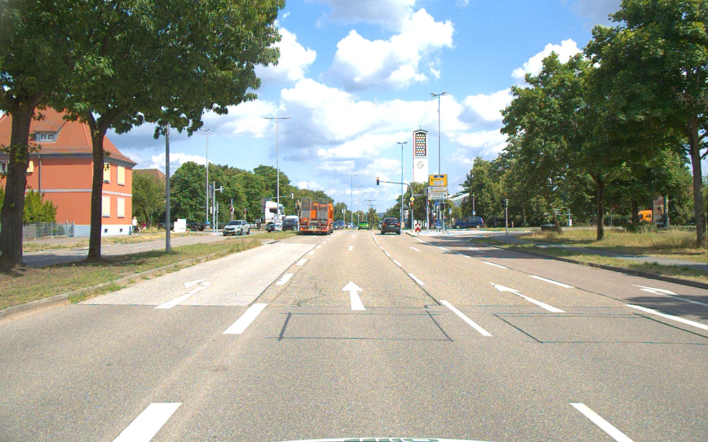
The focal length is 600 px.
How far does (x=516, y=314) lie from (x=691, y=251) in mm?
18231

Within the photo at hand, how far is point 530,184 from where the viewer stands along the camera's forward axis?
147 ft

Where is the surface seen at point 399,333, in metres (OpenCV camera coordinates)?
(0.53, 1.49, 8.05)

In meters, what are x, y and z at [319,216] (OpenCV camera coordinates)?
(-3.53, -0.07, 52.77)

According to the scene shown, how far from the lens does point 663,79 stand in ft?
79.6

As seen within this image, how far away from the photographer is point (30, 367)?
6.08m

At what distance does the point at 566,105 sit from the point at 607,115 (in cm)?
991

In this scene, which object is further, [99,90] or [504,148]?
[504,148]

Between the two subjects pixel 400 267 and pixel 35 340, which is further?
pixel 400 267

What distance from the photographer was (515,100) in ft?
121

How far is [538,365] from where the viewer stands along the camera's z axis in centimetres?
638

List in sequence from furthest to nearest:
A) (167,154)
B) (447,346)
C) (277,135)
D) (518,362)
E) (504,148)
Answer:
(277,135)
(504,148)
(167,154)
(447,346)
(518,362)

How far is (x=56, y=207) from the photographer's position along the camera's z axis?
4684cm

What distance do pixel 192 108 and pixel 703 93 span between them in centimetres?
1916

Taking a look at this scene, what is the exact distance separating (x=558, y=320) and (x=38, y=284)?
10311mm

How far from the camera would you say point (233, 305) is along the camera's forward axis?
10.8 metres

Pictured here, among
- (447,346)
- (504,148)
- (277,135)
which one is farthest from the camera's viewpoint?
(277,135)

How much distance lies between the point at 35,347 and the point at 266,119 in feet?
160

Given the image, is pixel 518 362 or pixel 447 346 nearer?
pixel 518 362

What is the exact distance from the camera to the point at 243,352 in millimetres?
6853

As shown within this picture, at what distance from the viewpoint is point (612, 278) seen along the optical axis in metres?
17.0

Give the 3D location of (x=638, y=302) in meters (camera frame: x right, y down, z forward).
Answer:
(5.61, 1.63, 11.98)

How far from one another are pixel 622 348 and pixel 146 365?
18.4 feet
